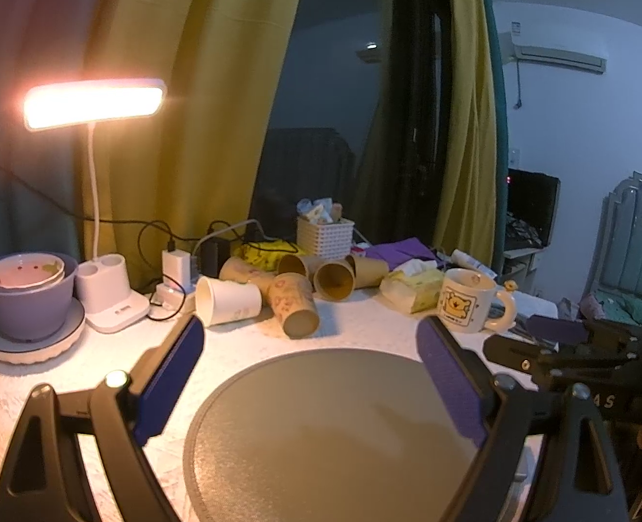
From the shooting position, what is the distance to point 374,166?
128.5cm

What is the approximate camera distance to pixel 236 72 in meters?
0.416

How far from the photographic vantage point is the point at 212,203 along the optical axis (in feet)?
1.644

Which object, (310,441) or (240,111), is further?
(240,111)

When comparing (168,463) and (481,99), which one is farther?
(481,99)

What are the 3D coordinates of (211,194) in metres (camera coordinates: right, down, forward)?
(-0.194, -0.116, 0.492)

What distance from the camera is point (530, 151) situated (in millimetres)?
1686

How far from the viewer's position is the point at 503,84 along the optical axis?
3.430 feet

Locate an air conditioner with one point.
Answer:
(558, 55)

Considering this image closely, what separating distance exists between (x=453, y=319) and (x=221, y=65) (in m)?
0.573

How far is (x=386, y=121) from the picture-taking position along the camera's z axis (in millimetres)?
1216

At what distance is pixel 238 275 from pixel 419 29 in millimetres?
1318

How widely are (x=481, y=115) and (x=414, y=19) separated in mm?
552

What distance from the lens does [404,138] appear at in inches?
46.69

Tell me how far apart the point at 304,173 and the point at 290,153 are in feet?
0.302

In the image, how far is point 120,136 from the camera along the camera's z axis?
13.14 inches

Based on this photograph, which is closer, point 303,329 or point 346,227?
point 303,329

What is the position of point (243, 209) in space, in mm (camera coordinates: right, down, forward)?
(-150, -98, 556)
